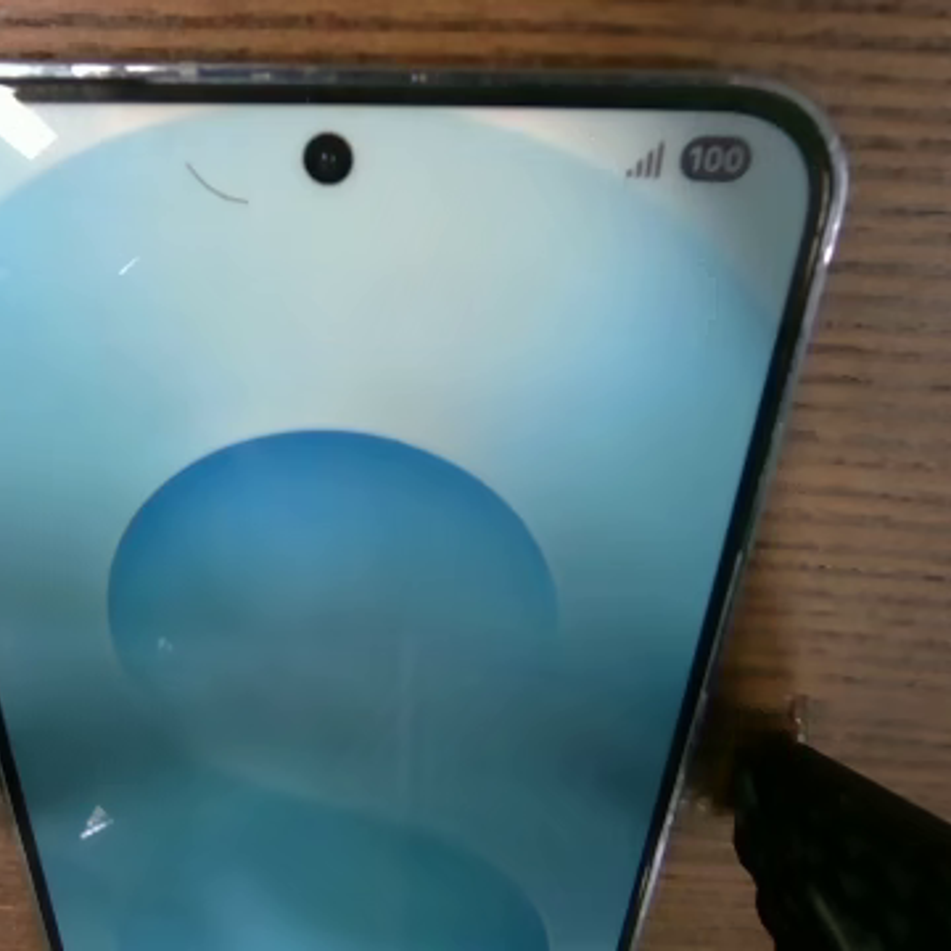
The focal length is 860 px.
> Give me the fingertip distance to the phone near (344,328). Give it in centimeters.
Roughly 5.3cm.
